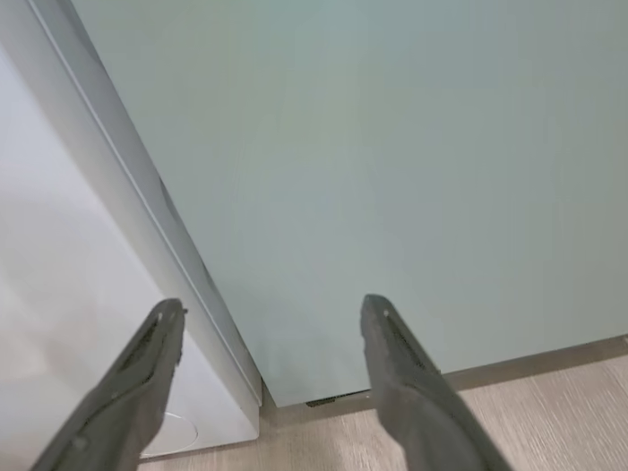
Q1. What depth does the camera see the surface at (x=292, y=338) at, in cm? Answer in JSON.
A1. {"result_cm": 38.0}

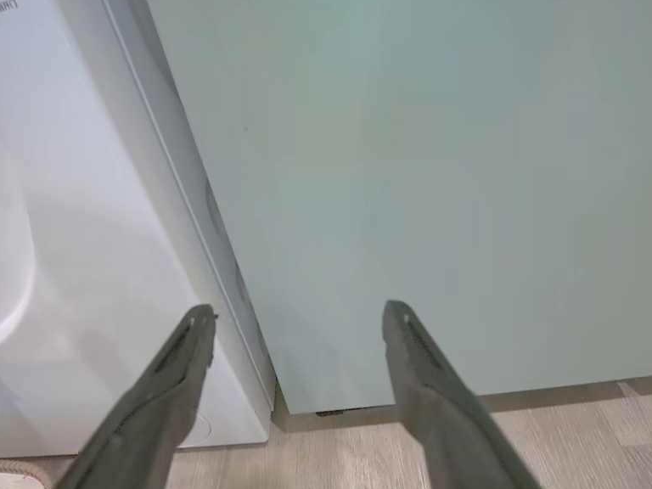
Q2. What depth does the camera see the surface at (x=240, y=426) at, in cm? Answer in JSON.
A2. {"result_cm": 45.9}

